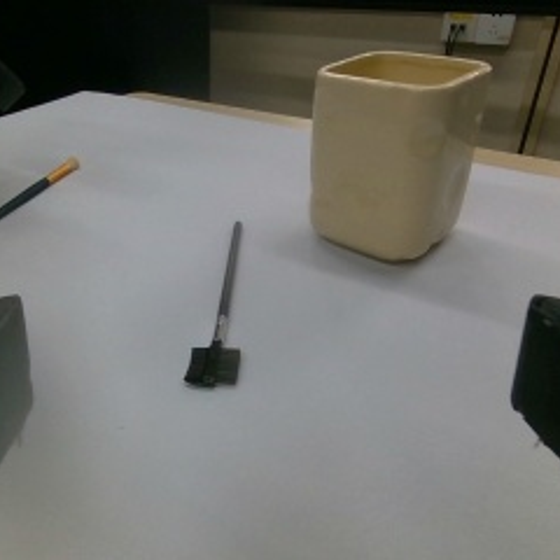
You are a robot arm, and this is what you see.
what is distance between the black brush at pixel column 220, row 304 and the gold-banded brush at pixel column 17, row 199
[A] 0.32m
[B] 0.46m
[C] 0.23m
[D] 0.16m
C
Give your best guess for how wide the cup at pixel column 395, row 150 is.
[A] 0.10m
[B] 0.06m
A
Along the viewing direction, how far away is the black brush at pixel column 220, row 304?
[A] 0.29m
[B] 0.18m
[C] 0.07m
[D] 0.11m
A
